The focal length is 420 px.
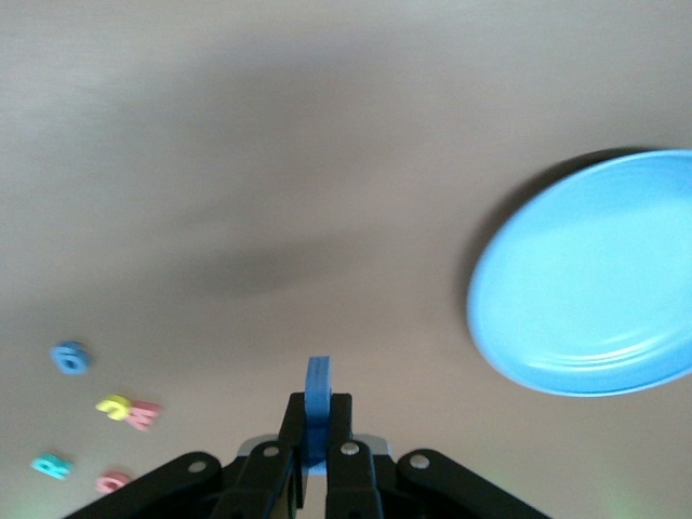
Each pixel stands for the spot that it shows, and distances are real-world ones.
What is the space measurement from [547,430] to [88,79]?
462mm

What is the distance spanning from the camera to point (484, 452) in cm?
41.4

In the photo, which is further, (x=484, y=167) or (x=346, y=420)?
(x=484, y=167)

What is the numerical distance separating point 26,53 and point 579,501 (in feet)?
2.021

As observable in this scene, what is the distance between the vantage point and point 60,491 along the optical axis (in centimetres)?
50.2

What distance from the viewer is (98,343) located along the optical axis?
1.202ft

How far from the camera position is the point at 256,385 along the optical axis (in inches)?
15.08

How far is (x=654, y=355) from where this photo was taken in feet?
1.051

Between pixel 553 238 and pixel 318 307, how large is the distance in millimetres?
177

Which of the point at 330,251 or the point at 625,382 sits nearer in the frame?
the point at 330,251

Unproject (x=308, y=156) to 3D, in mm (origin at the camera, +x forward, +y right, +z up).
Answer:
(269, -26, 67)

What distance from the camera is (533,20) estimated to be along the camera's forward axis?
222mm

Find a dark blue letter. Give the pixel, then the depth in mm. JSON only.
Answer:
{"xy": [316, 409], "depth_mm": 140}

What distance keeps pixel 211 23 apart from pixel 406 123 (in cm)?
12.5

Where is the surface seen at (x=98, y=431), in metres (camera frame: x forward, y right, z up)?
(0.435, -0.262, -0.180)

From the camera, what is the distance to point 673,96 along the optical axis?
0.779 ft

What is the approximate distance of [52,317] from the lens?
35.4 centimetres
